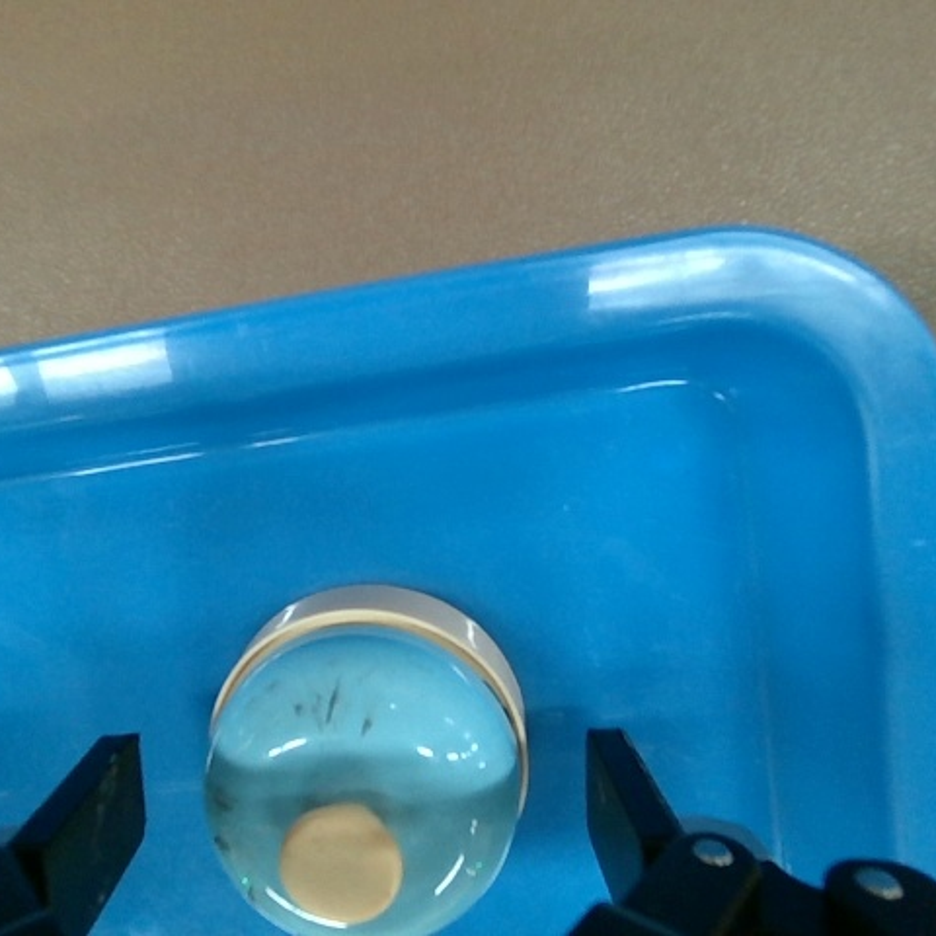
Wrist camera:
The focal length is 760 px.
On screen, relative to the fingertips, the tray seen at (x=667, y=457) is higher.
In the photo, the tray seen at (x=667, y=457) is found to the right of the gripper.
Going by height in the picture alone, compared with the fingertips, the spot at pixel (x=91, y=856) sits lower.
